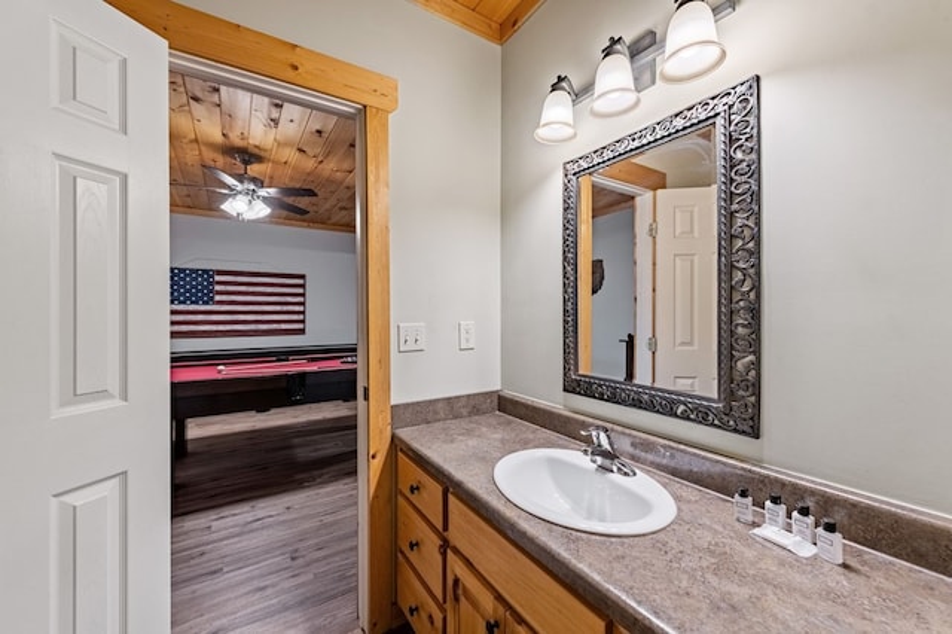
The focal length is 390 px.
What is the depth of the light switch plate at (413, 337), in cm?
165.1
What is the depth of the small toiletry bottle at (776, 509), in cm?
85.1
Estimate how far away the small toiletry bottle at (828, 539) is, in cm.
74.9
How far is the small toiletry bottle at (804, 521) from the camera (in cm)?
80.8
